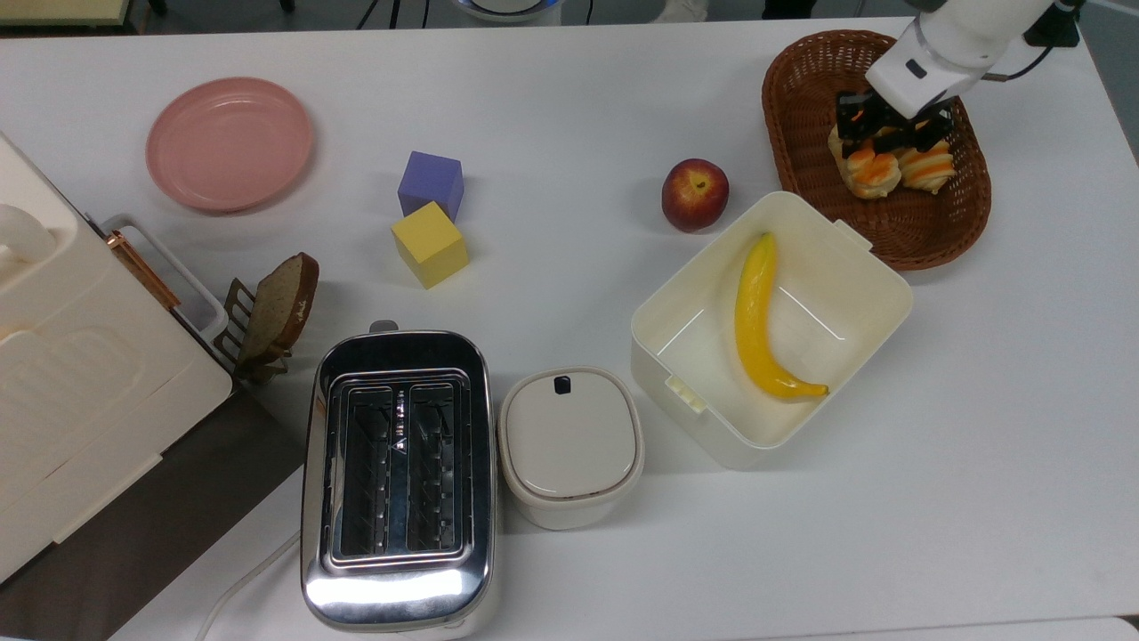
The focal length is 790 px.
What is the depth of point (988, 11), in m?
0.685
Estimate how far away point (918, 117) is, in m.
0.834
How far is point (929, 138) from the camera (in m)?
0.907
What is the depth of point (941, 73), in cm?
75.3
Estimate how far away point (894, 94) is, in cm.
76.1
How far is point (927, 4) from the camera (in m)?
0.720
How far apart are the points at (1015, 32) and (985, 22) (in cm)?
3.2
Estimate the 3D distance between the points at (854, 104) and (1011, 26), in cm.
20.0
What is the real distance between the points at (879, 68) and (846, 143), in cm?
18.9
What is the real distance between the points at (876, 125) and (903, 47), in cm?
13.7
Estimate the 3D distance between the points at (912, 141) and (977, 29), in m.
0.223
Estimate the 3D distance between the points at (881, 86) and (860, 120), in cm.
16.0
